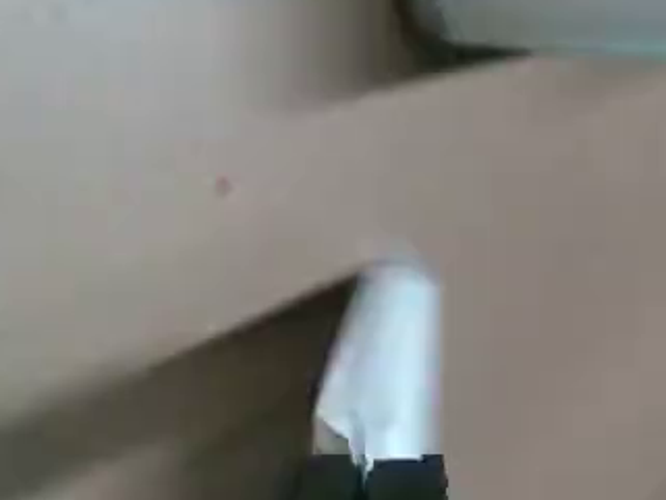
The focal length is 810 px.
checking depth order, the spot at (276,403) or the spot at (46,25) nearer the camera? Answer in a sentence. Of the spot at (46,25) and the spot at (276,403), the one nearer the lens is the spot at (46,25).
checking depth order, the spot at (133,5) or the spot at (525,347) nearer the camera? Answer in a sentence. Of the spot at (525,347) and the spot at (133,5), the one nearer the lens is the spot at (133,5).
Find the distance between the spot at (279,318) and the camera. Answer in a sentence. In this image, the depth of the spot at (279,318) is roughly 0.245 metres.
Now find how far the spot at (279,318) is from the spot at (525,347). Answer in a sentence. Measured in 3D, the distance from the spot at (525,347) to the spot at (279,318) is 0.124 metres.
Guess how far the spot at (252,218) is from the lens. Answer in a sentence. Judging by eye, the spot at (252,218) is 0.231 metres from the camera.
